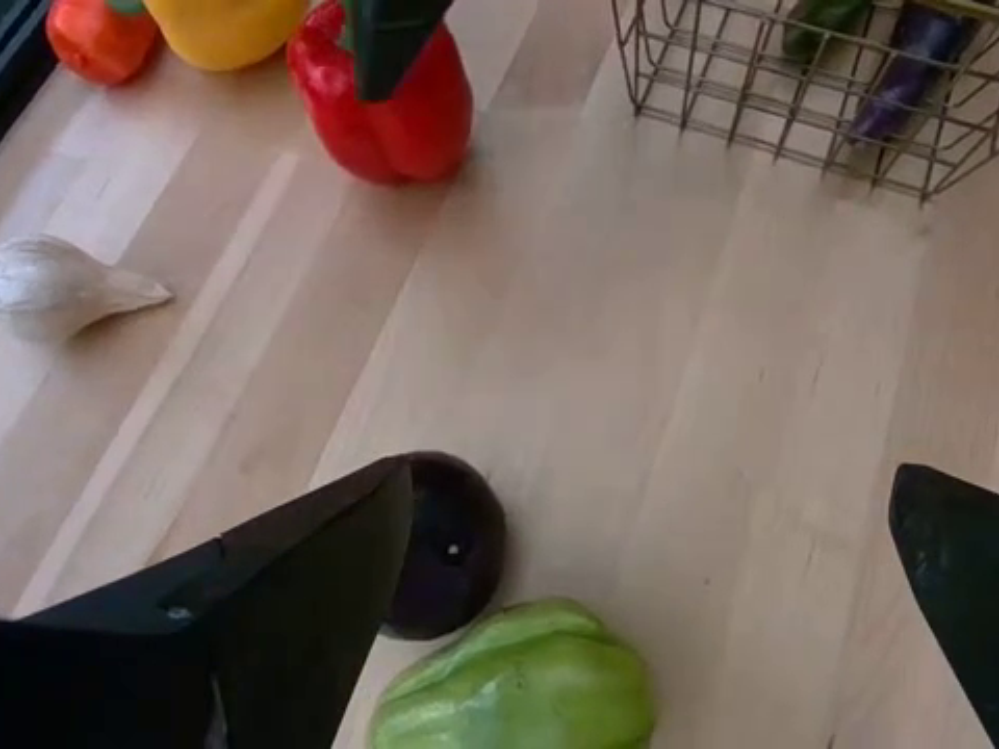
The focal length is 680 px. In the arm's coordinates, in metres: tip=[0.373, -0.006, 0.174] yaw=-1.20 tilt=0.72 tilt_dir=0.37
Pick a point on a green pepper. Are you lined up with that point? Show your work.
Green pepper: pixel (540, 683)
Where the gripper would land, going straight down: (601, 586)
Gap right in the picture ≈ -0.022 m
Gap up in the picture ≈ -0.034 m
Picture right, in the arm's axes = (cos(yaw), sin(yaw)) = (cos(-1.20), sin(-1.20)) = (0.362, -0.932)
Picture up, in the arm's axes = (-sin(yaw), cos(yaw)) = (0.932, 0.362)
Move = gap right × picture right + gap up × picture up = -0.022 × (0.362, -0.932) + (-0.034) × (0.932, 0.362) = (-0.040, 0.008) m
New position = tip + move = (0.373, -0.006) + (-0.040, 0.008) = (0.333, 0.002) m
Length of the move = √((-0.040)² + 0.008²) = 0.041 m
Lined up (within 0.02 m)? 0.041 ≥ 0.02, so no
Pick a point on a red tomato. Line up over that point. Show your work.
Red tomato: pixel (105, 40)
Where the gripper would land, going straight down: (601, 586)
Gap right in the picture ≈ -0.247 m
Gap up in the picture ≈ 0.260 m
Picture right, in the arm's axes = (cos(yaw), sin(yaw)) = (cos(-1.20), sin(-1.20)) = (0.362, -0.932)
Picture up, in the arm's axes = (-sin(yaw), cos(yaw)) = (0.932, 0.362)
Move = gap right × picture right + gap up × picture up = -0.247 × (0.362, -0.932) + 0.260 × (0.932, 0.362) = (0.153, 0.324) m
New position = tip + move = (0.373, -0.006) + (0.153, 0.324) = (0.526, 0.318) m
Length of the move = √(0.153² + 0.324²) = 0.358 m
Lined up already (within 0.02 m)? 0.358 ≥ 0.02, so no
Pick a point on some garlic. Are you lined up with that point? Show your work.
Garlic: pixel (50, 290)
Where the gripper would land, going straight down: (601, 586)
Gap right in the picture ≈ -0.228 m
Gap up in the picture ≈ 0.114 m
Picture right, in the arm's axes = (cos(yaw), sin(yaw)) = (cos(-1.20), sin(-1.20)) = (0.362, -0.932)
Picture up, in the arm's axes = (-sin(yaw), cos(yaw)) = (0.932, 0.362)
Move = gap right × picture right + gap up × picture up = -0.228 × (0.362, -0.932) + 0.114 × (0.932, 0.362) = (0.024, 0.254) m
New position = tip + move = (0.373, -0.006) + (0.024, 0.254) = (0.397, 0.248) m
Length of the move = √(0.024² + 0.254²) = 0.255 m
Lined up (within 0.02 m)? 0.255 ≥ 0.02, so no
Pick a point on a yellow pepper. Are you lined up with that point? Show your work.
Yellow pepper: pixel (221, 32)
Where the gripper would land, going straight down: (601, 586)
Gap right in the picture ≈ -0.181 m
Gap up in the picture ≈ 0.254 m
Picture right, in the arm's axes = (cos(yaw), sin(yaw)) = (cos(-1.20), sin(-1.20)) = (0.362, -0.932)
Picture up, in the arm's axes = (-sin(yaw), cos(yaw)) = (0.932, 0.362)
Move = gap right × picture right + gap up × picture up = -0.181 × (0.362, -0.932) + 0.254 × (0.932, 0.362) = (0.171, 0.261) m
New position = tip + move = (0.373, -0.006) + (0.171, 0.261) = (0.544, 0.255) m
Length of the move = √(0.171² + 0.261²) = 0.312 m
Lined up (within 0.02 m)? 0.312 ≥ 0.02, so no
